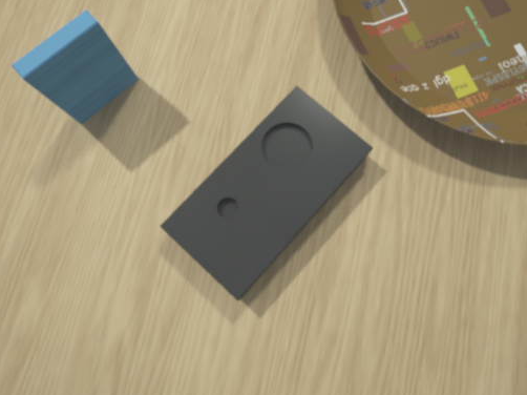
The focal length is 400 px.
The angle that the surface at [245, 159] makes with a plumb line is 90°.
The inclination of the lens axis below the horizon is 78°.
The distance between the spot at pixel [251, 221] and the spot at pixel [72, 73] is 13.6 cm.
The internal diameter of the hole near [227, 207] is 1.3 cm.
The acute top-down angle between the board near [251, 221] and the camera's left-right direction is 47°.
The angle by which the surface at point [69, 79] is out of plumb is 0°.
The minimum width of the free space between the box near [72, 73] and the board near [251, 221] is 9.2 cm.
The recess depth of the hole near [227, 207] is 0.4 cm.
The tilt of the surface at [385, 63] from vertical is 58°.
